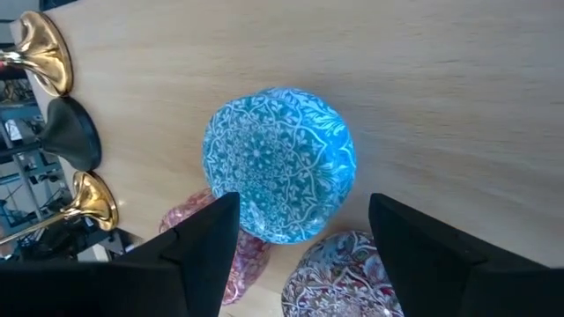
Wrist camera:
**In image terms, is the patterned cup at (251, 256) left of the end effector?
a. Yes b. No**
a

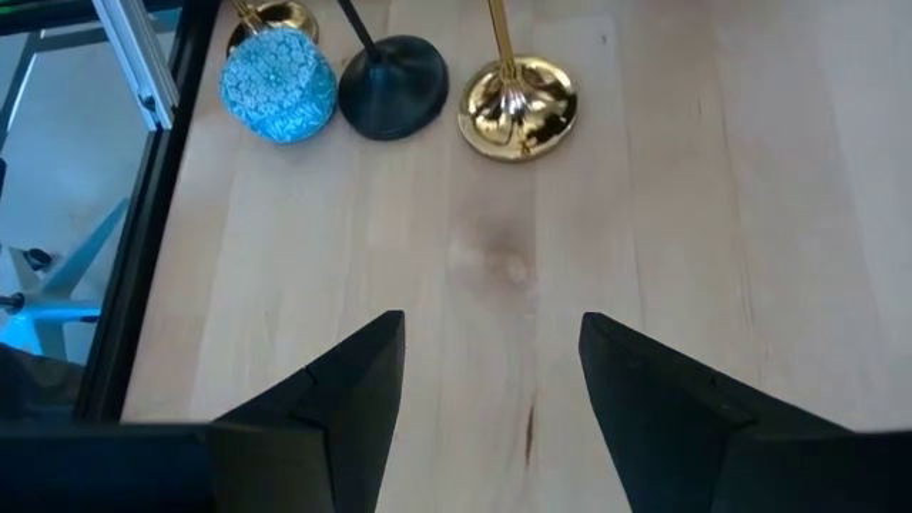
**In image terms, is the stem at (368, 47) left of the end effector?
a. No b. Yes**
b

